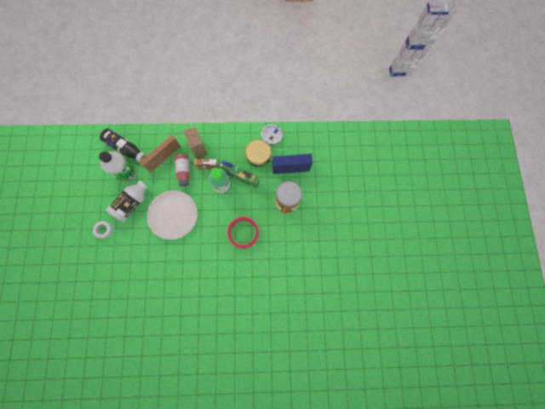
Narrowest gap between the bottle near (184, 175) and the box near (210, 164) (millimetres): 19 mm
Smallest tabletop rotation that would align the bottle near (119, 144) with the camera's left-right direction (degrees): 32 degrees
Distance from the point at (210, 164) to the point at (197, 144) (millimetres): 74 mm
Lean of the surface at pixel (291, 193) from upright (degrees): 90 degrees
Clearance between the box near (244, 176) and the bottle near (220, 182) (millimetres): 14 mm
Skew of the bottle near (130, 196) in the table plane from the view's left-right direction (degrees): 53 degrees
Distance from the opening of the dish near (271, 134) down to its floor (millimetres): 16 mm
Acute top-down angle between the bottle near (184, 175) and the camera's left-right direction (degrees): 82 degrees
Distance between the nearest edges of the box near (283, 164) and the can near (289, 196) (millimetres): 57 mm
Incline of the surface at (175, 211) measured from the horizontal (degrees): 0 degrees
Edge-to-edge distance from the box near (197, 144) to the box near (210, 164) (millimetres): 16 mm
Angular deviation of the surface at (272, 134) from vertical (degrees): 90 degrees
